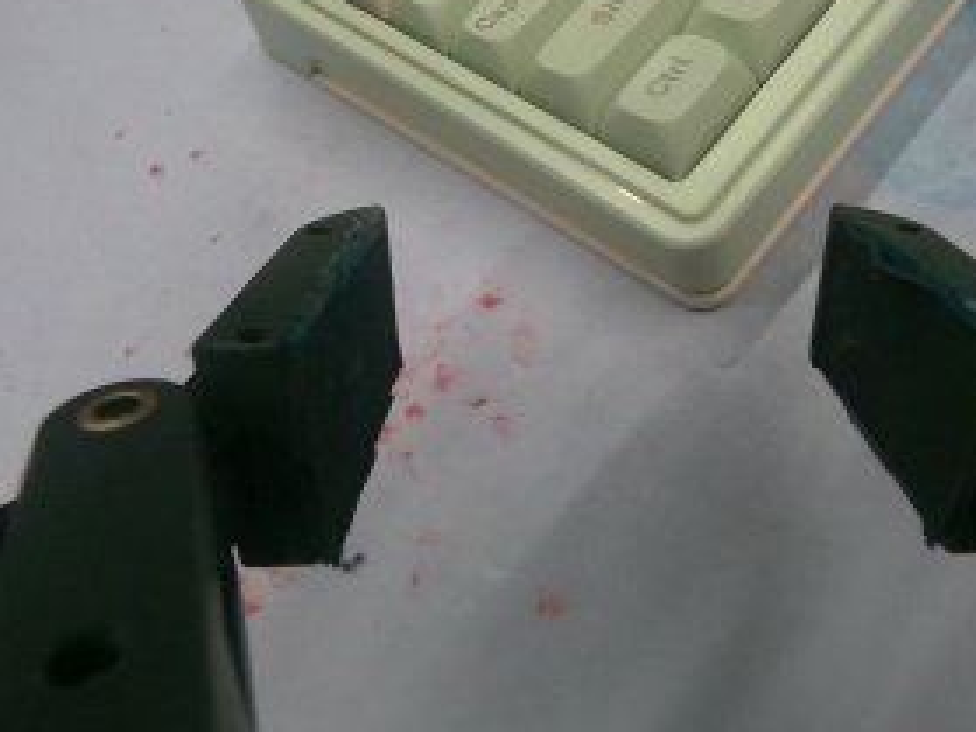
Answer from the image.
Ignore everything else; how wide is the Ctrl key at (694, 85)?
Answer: Close to 2.2 centimetres.
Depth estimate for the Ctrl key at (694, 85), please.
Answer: It's roughly 12.2 centimetres from the lens.
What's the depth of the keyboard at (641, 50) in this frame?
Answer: Looks like 13.1 centimetres.
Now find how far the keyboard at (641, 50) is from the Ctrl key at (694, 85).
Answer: Around 1.5 centimetres, point to point.
